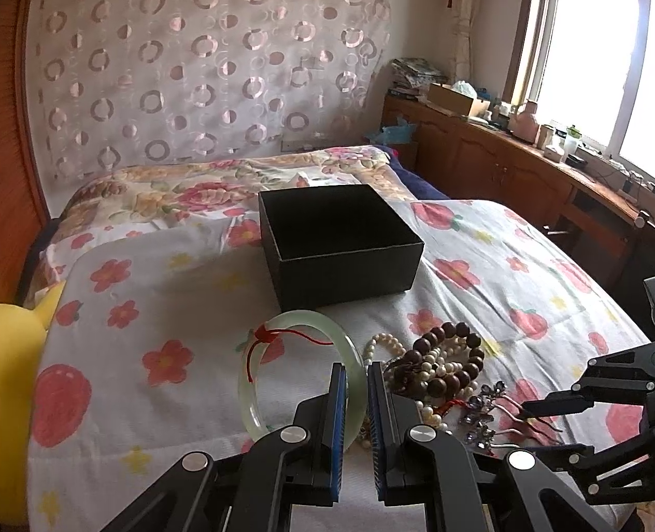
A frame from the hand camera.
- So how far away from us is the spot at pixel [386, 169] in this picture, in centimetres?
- About 129.5 cm
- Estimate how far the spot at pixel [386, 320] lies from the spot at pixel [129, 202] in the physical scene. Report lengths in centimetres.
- About 103.6 cm
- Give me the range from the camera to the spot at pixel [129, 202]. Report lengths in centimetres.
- About 94.1 cm
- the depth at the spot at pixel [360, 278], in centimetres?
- About 27.4 cm
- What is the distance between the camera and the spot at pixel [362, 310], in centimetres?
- About 28.5 cm
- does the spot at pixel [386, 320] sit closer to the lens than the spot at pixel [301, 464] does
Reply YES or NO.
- NO
